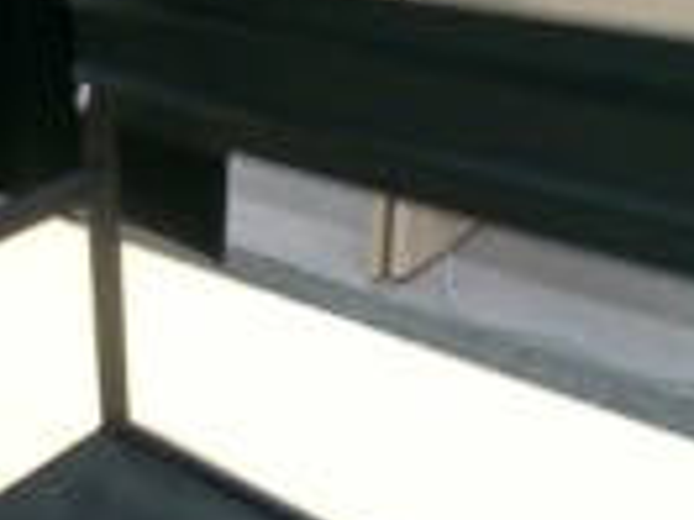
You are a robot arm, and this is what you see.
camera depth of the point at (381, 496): 50.7 centimeters
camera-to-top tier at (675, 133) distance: 31.2 centimeters
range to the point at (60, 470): 48.2 centimeters
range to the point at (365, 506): 49.8 centimeters
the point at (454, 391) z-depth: 58.6 centimeters
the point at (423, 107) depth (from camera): 34.0 centimeters
